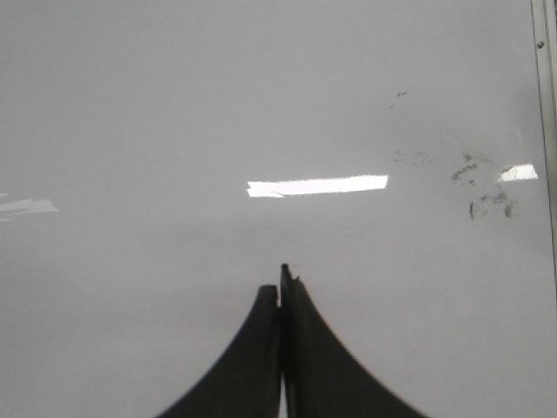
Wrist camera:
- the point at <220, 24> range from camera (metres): 0.389
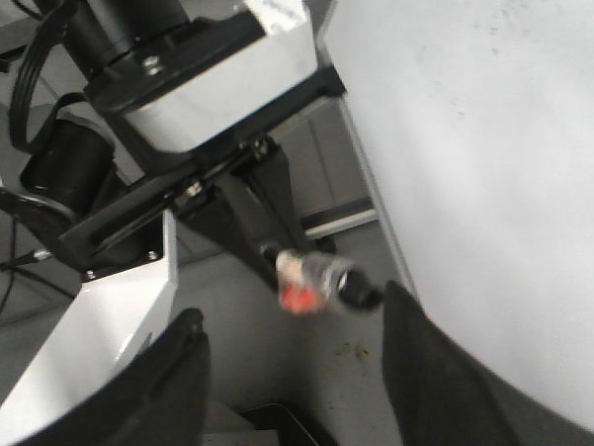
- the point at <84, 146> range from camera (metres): 0.405
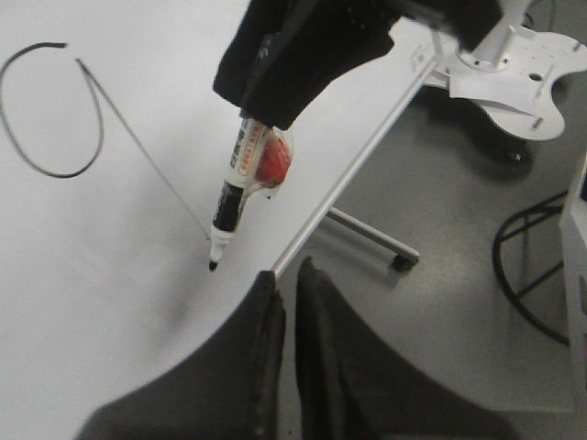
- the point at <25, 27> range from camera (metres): 0.289
